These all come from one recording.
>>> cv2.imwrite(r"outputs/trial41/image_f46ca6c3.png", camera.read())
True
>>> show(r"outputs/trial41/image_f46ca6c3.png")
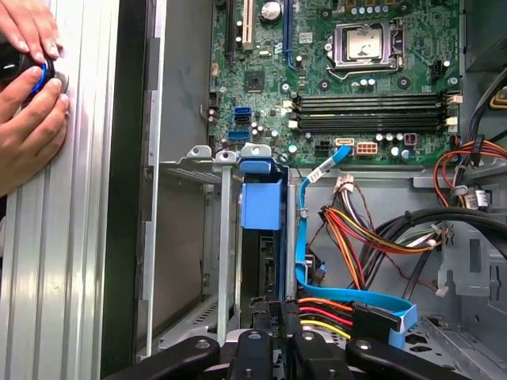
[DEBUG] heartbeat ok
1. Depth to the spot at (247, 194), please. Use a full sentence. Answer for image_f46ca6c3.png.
The spot at (247, 194) has a depth from the camera of 0.181 meters.
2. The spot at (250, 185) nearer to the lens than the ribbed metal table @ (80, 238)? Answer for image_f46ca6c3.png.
Yes
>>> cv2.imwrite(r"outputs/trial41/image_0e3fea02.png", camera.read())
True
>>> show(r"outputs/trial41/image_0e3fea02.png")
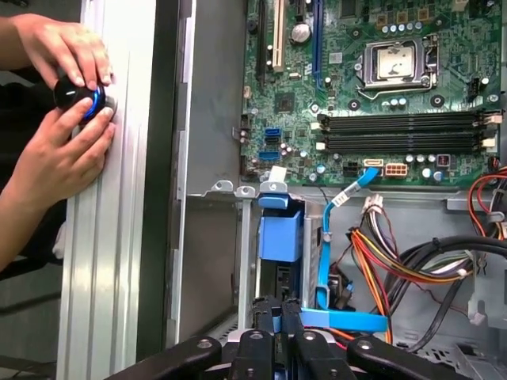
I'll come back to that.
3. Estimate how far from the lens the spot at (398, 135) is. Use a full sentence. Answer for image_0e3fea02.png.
The z-distance from the camera to the spot at (398, 135) is 0.301 meters.
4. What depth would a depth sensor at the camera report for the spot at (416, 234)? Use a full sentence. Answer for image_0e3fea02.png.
The spot at (416, 234) appears at a camera distance of 0.303 meters.
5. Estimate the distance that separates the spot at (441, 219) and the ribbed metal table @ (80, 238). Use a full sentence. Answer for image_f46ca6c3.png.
The distance from the spot at (441, 219) to the ribbed metal table @ (80, 238) is 0.383 meters.
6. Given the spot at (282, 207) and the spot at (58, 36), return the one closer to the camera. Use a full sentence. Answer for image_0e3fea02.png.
From the camera's viewpoint, the closer of the spot at (282, 207) and the spot at (58, 36) is the spot at (282, 207).
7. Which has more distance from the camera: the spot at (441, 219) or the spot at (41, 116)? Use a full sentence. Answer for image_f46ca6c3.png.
Looking at the spot at (41, 116) and the spot at (441, 219), the one further back is the spot at (41, 116).
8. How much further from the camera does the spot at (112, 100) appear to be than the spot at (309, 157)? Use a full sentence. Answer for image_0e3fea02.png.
Taking the spot at (309, 157) as the reference, the spot at (112, 100) is farther away by 0.102 meters.
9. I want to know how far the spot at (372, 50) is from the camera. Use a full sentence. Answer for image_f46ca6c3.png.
Looking through the camera, the spot at (372, 50) is about 0.307 meters away.
